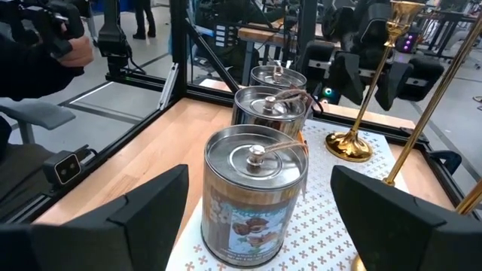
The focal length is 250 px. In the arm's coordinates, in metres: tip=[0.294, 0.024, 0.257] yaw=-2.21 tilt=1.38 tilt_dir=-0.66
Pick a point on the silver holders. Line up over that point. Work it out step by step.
Silver holders: pixel (255, 191)
Where the gripper would land: below the image
Gap right in the image: about 0.002 m
Gap up in the image: about 0.025 m
Image right, in the arm's axes = (cos(yaw), sin(yaw)) = (cos(-2.21), sin(-2.21)) = (-0.597, -0.803)
Image up, in the arm's axes = (-sin(yaw), cos(yaw)) = (0.803, -0.597)
Move = gap right * image right + gap up * image up = 0.002 * (-0.597, -0.803) + 0.025 * (0.803, -0.597) = (0.019, -0.017) m
Target = tip + move = (0.294, 0.024) + (0.019, -0.017) = (0.313, 0.007) m
Distance to move = sqrt(0.019^2 + (-0.017)^2) = 0.025 m
Lined up already (within 0.02 m)? 0.025 >= 0.02, so no
